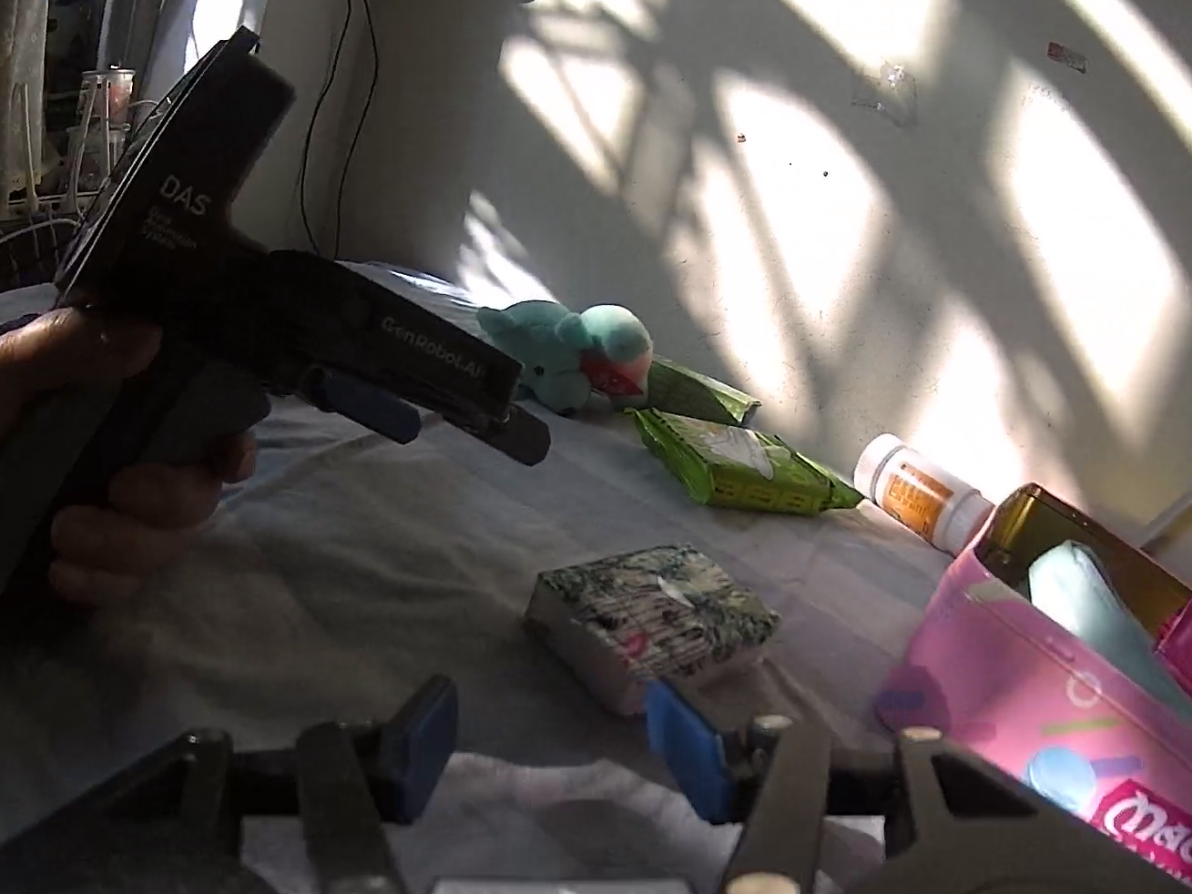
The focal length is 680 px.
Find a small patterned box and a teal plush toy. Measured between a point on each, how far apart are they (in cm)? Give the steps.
Small patterned box: at (628, 621), depth ≈ 21.0 cm
Teal plush toy: at (598, 350), depth ≈ 39.5 cm
Difference in the image plane ≈ 13.8 cm
Depth difference = 39.5 - 21.0 = 18.5 cm
Total distance = √(difference in the image plane² + depth difference²) = √(13.8² + 18.5²) = 23.1 cm
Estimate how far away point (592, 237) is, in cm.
58.3
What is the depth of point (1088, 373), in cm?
36.8
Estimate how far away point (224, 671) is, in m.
0.179
